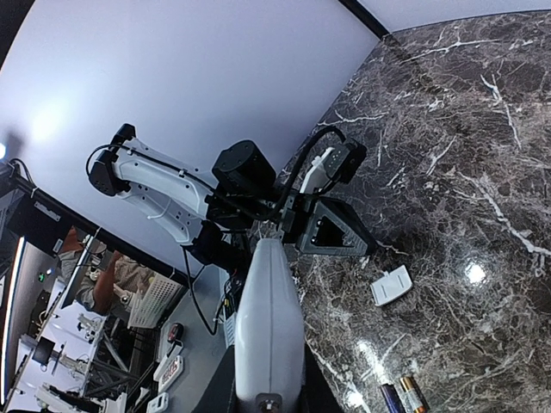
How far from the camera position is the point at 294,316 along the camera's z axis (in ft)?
0.232

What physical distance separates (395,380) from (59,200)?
0.981 meters

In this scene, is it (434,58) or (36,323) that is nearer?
(434,58)

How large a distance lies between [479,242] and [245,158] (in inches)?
11.30

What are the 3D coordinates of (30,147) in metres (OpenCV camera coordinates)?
(-0.724, -0.183, 0.689)

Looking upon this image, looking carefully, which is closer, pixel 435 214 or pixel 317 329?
pixel 435 214

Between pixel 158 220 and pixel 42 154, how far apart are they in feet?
1.676

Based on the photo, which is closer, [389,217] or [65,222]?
[389,217]

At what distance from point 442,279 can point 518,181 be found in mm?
134

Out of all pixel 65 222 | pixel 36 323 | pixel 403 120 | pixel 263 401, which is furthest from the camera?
pixel 36 323

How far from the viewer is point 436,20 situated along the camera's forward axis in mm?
525

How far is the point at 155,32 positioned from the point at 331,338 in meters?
0.808

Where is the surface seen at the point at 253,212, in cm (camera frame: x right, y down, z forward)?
(-2.0, 0.8, 42.4)

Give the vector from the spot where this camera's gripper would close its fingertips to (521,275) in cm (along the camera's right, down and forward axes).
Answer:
(22.6, 0.9, 9.7)

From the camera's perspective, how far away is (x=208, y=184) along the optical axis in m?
0.450

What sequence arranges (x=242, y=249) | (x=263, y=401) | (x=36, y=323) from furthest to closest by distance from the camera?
(x=36, y=323) → (x=242, y=249) → (x=263, y=401)

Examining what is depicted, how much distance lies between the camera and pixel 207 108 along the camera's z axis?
0.764 meters

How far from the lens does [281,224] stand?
350mm

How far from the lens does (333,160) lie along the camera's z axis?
1.088 ft

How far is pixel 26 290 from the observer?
426.4cm

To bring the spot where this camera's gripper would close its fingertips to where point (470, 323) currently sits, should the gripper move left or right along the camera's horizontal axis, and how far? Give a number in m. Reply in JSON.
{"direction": "right", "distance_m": 0.187}

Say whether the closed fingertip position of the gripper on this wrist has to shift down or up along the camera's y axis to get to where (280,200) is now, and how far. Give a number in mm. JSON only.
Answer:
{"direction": "up", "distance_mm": 61}

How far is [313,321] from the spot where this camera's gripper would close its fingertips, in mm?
330

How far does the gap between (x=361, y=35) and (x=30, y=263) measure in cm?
637.0

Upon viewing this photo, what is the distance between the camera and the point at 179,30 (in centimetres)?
67.1

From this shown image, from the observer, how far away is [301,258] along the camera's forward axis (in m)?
0.513

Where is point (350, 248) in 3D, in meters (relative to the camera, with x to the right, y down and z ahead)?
(0.092, 0.045, 0.316)
